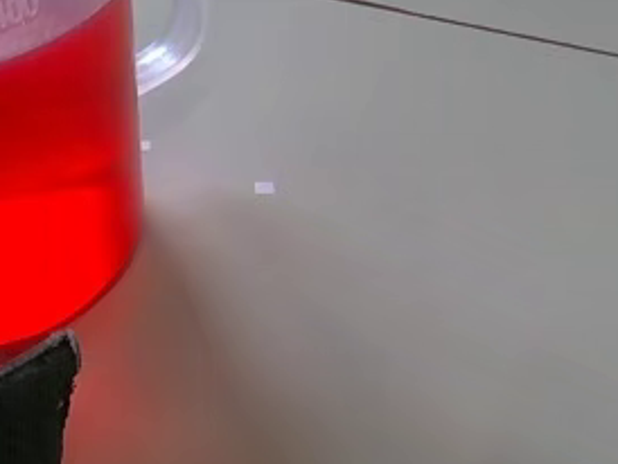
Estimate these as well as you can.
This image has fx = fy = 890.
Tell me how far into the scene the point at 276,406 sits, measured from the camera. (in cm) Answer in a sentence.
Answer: In this image, the depth of the point at 276,406 is roughly 15.6 centimeters.
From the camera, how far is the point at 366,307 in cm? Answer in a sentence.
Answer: The point at 366,307 appears at a camera distance of 17.9 centimeters.
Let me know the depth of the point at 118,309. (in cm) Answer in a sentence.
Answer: The point at 118,309 is at a depth of 17.3 centimeters.
